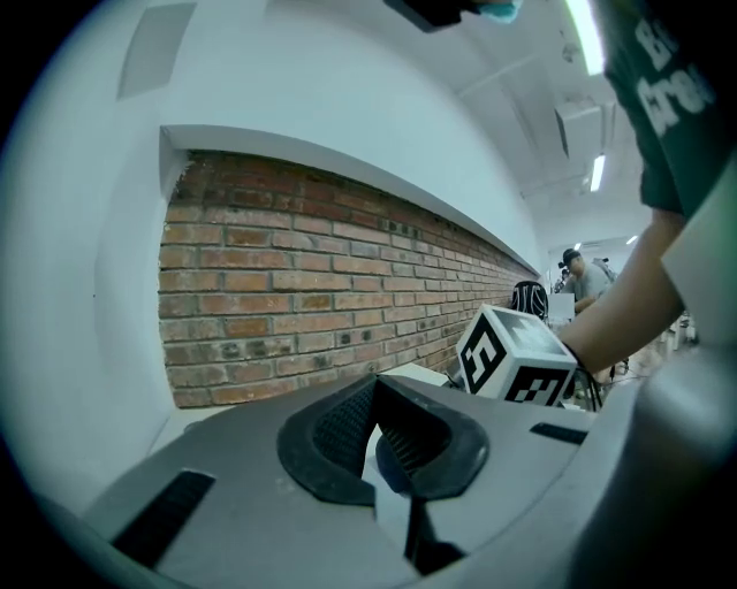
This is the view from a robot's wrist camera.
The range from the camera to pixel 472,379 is 125 millimeters.
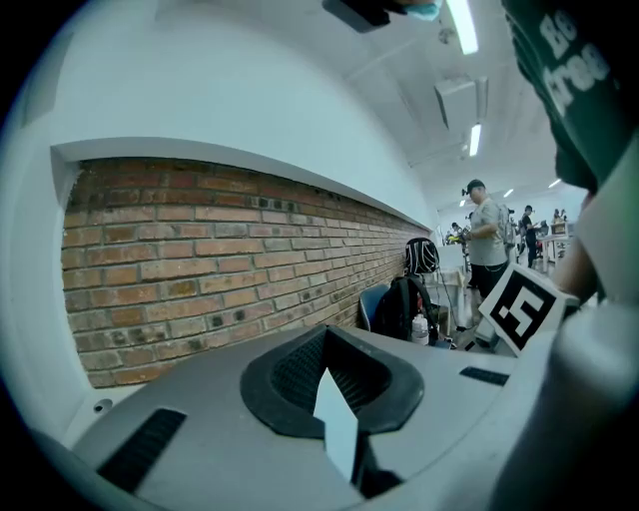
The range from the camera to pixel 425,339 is 574 millimeters.
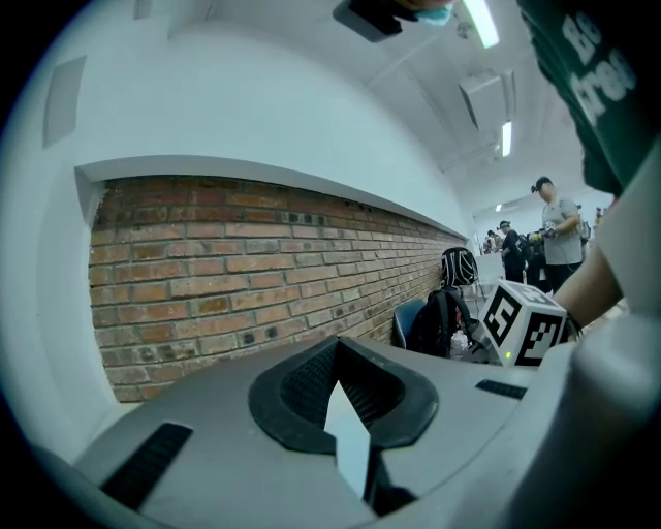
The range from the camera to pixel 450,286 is 1340 millimeters.
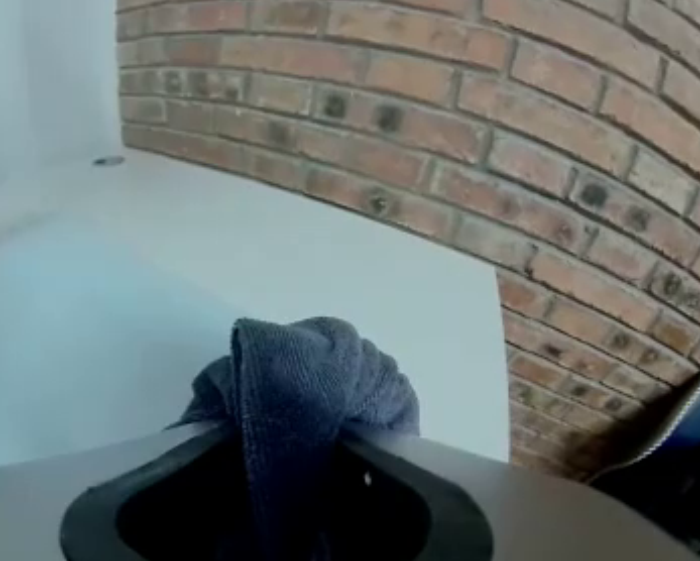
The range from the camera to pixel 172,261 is 280 millimeters.
